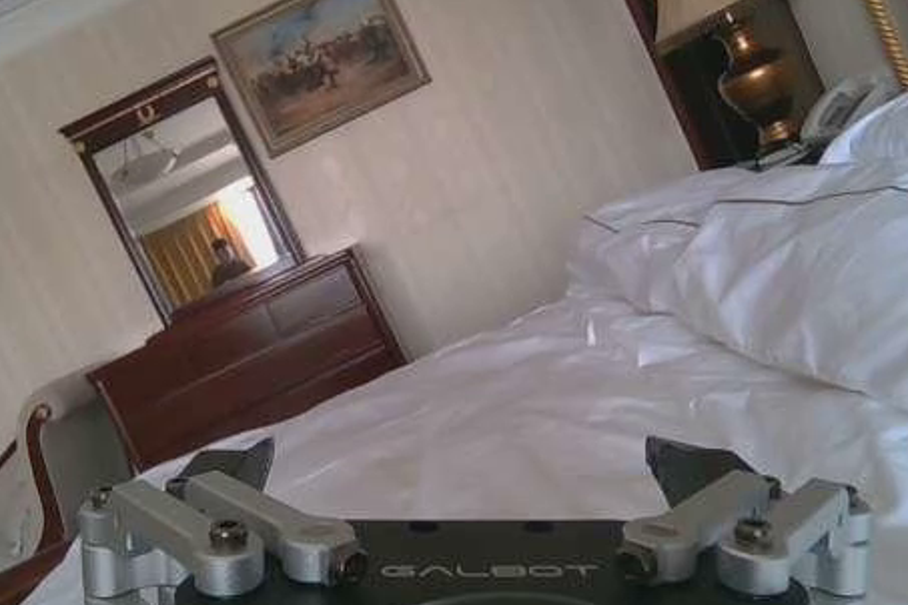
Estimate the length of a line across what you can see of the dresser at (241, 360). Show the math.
Real size ≈ 113.5 cm
Endpoints: (112, 412), (378, 306)
Apparent size = √((378 - 112)² + (412 - 306)²) = 286 px
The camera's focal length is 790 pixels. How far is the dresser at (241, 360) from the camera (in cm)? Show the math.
Depth = focal length × real size / apparent size = 790 × 113.5 / 286 = 313.5 cm
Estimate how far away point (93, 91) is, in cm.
346.1
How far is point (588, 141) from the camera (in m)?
3.540
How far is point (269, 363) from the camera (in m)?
3.111
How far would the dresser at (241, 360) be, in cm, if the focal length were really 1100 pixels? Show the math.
Depth = focal length × real size / apparent size = 1100 × 113.5 / 286 = 436.5 cm
